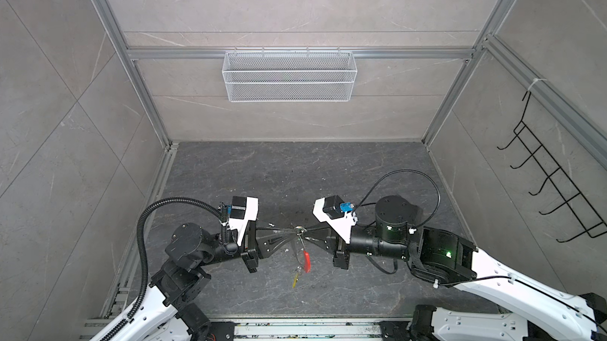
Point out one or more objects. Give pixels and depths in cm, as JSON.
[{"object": "black corrugated cable conduit", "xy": [173, 200], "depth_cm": 42.8}, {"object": "aluminium base rail", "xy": [252, 335], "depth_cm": 76.4}, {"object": "black wire hook rack", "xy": [540, 155], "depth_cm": 73.4}]
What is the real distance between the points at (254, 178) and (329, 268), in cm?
44.6
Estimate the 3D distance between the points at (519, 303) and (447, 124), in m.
0.900
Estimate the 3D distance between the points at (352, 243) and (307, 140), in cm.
78.6
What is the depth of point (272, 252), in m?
0.543
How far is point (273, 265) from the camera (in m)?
0.884
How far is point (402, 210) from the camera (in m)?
0.429
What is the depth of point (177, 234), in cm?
47.5
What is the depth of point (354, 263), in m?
0.886
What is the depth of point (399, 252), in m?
0.469
